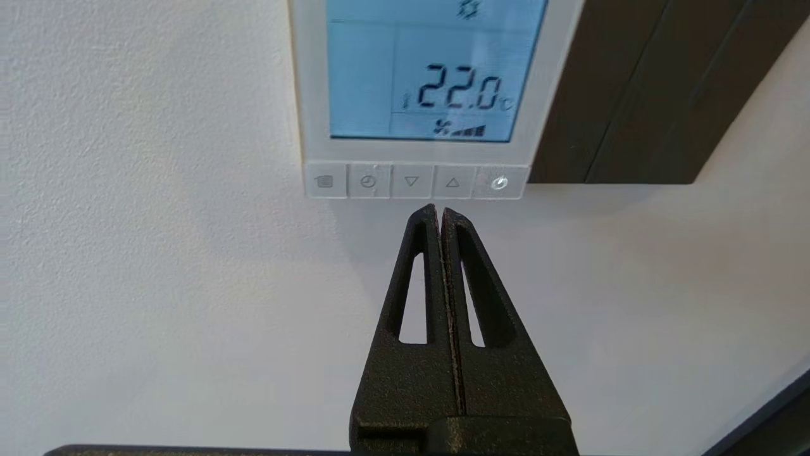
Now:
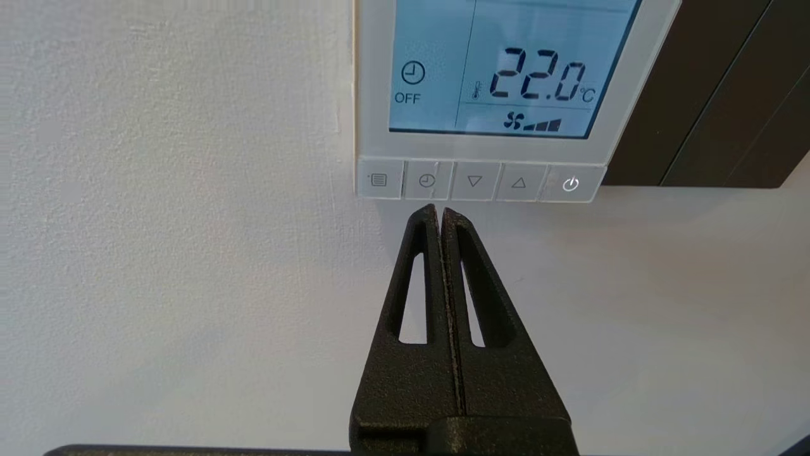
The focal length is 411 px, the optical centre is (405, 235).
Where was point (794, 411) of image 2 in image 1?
[737, 388]
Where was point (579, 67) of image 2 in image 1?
[496, 80]
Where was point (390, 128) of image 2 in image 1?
[331, 135]
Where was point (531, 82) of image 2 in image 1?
[454, 94]
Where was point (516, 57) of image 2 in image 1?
[438, 72]
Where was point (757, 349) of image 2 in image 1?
[697, 331]
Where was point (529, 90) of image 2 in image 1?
[453, 100]
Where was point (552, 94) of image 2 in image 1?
[474, 104]
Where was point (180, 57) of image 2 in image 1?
[140, 73]
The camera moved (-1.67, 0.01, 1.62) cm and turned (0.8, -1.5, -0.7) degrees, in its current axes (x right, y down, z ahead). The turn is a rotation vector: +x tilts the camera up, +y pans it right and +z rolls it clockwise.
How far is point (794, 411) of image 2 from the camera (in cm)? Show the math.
Match in image 1: (737, 388)
Lens distortion: small
With the camera's turn undone = (737, 388) rotated by (-0.8, 1.5, 0.7) degrees = (755, 402)
Shift in x = 755 − 794 = -39 px
Pixels from centre = 755 − 405 = 350 px
Depth = (focal length × move right − pixels from centre × move ahead) / shift = (411 × (-1.67) − 350 × 1.62) / (-39) = (-686.37 − 567) / (-39) = -1253.37 / (-39) = 32.1 cm
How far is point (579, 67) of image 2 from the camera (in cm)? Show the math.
Match in image 1: (496, 80)
Lens distortion: small
With the camera's turn undone = (496, 80) rotated by (-0.8, 1.5, 0.7) degrees = (509, 87)
Shift in x = 509 − 579 = -70 px
Pixels from centre = 509 − 405 = 104 px
Depth = (focal length × move right − pixels from centre × move ahead) / shift = (411 × (-1.67) − 104 × 1.62) / (-70) = (-686.37 − 168.48) / (-70) = -854.85 / (-70) = 12.2 cm
